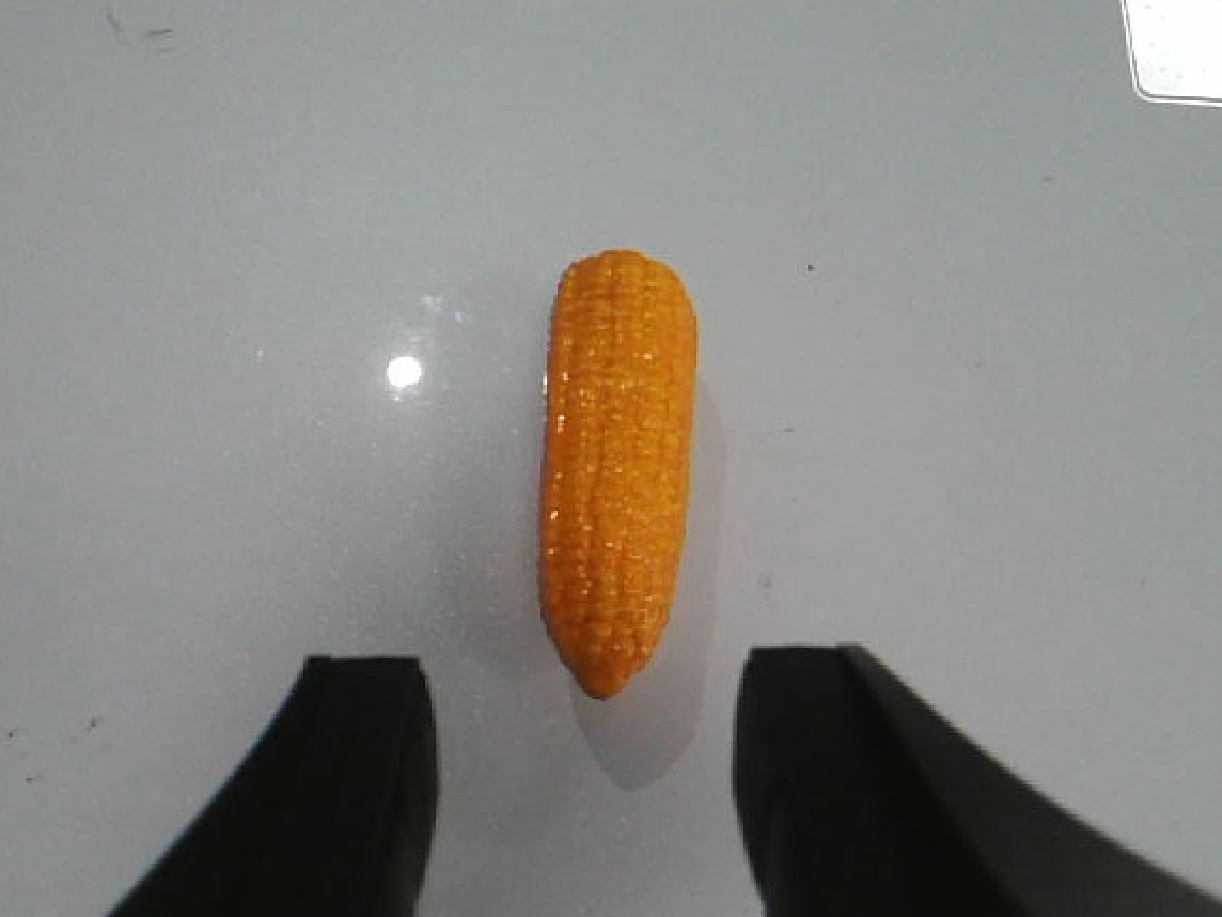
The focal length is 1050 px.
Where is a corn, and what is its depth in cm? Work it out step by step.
Pixel: (624, 332)
Edge pixels: (604, 696), (627, 252)
Size in pixels = sqrt((627 - 604)^2 + (696 - 252)^2) = 445 px
Real size ≈ 13.3 cm
Depth = focal length * real size / size in pixels = 1050 * 13.3 / 445 = 31.4 cm
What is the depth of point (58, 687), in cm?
30.9
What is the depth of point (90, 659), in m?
0.313
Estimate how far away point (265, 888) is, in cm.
7.9
